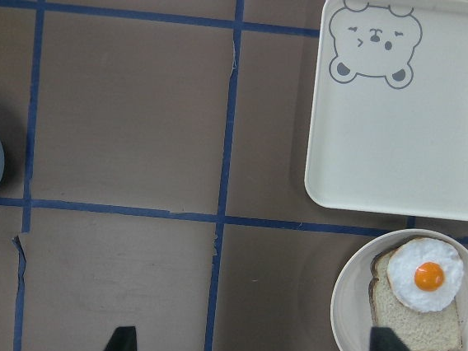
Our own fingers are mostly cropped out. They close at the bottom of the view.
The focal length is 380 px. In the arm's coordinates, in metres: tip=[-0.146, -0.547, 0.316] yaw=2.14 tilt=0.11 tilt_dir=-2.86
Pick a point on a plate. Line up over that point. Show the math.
Plate: pixel (351, 317)
Where the gripper would land: (225, 242)
Offset right in the image ≈ 0.157 m
Offset up in the image ≈ -0.097 m
Image right, in the arm's axes = (cos(yaw), sin(yaw)) = (cos(2.14), sin(2.14)) = (-0.539, 0.842)
Image up, in the arm's axes = (-sin(yaw), cos(yaw)) = (-0.842, -0.539)
Move = offset right × image right + offset up × image up = 0.157 × (-0.539, 0.842) + (-0.097) × (-0.842, -0.539) = (-0.003, 0.184) m
Goal = tip + move = (-0.146, -0.547) + (-0.003, 0.184) = (-0.149, -0.363) m
Length of the move = √((-0.003)² + 0.184²) = 0.184 m
Already lined up (within 0.02 m)? 0.184 ≥ 0.02, so no
